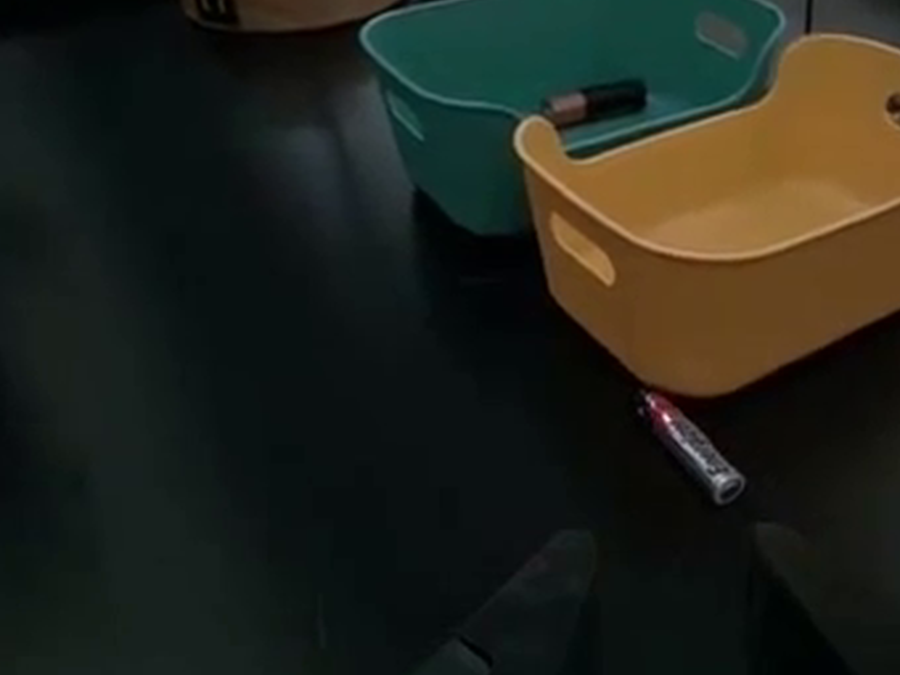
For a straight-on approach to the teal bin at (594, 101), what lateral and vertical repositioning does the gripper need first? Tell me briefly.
The offset is 0.001 meters left and 0.052 meters up.
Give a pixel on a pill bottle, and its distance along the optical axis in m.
This image doesn't seem to have a pill bottle in it.
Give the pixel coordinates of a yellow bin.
(782, 202)
